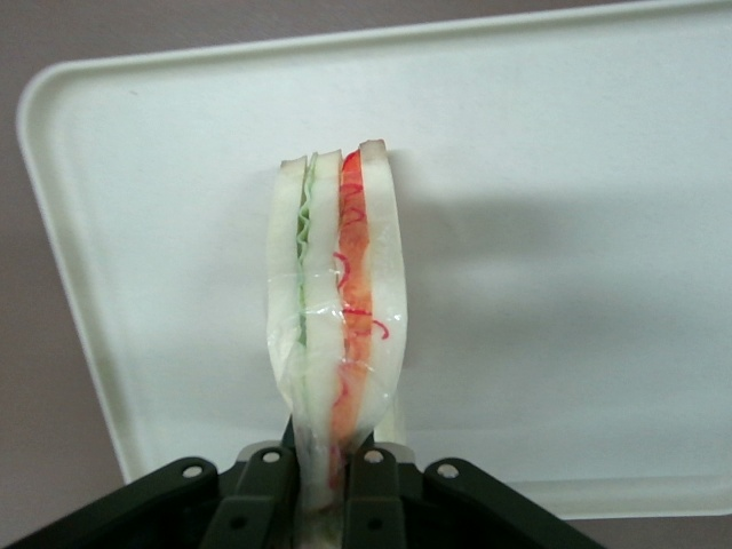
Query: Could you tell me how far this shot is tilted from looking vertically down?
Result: Approx. 17 degrees
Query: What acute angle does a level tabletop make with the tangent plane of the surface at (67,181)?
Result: Approx. 16 degrees
